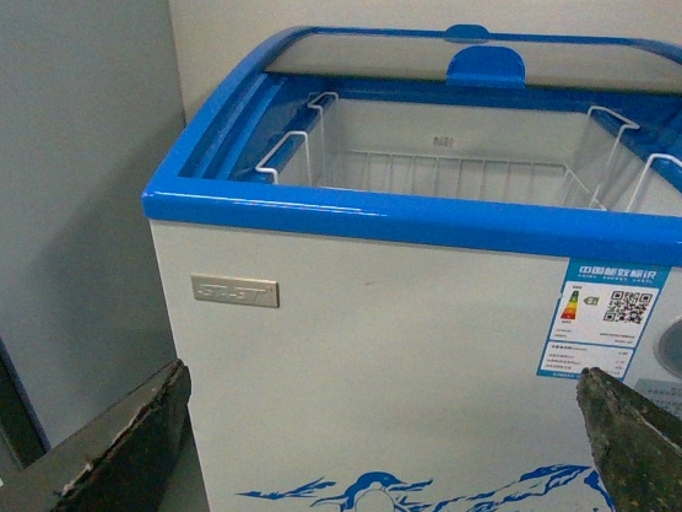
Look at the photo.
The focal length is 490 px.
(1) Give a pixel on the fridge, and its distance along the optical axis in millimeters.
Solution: (438, 383), 397 mm
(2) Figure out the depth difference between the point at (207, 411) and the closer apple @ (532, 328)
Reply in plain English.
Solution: I'd need a view that shows the apple, and this one doesn't.
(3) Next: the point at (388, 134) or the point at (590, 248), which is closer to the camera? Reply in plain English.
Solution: The point at (590, 248) is closer.
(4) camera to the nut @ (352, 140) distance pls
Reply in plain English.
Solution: I can't answer that: there isn't a nut in the photo.
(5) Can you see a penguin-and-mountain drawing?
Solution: yes
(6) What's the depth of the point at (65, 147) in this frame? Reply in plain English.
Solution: Estimated at 602 mm.
